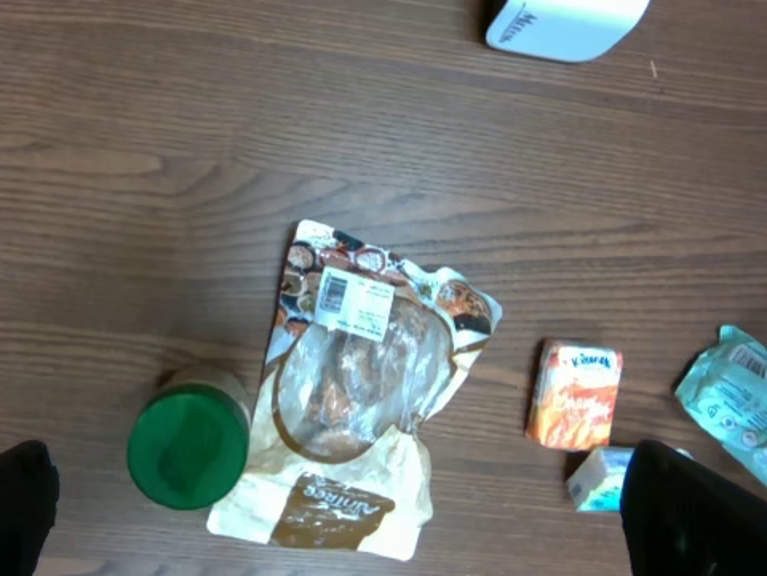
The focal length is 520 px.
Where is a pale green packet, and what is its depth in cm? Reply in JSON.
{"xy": [745, 397], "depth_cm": 37.9}
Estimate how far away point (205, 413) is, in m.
0.28
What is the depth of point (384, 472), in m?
0.35
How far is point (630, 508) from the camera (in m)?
0.07
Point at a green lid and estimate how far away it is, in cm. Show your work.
Location: (190, 431)
Edge pixels: (161, 502), (217, 389)
Size in the image = √((217 - 161)² + (502 - 389)²) = 126 px
True size ≈ 6.7 cm
Distance = focal length · true size / size in the image = 520 · 6.7 / 126 = 27.7 cm
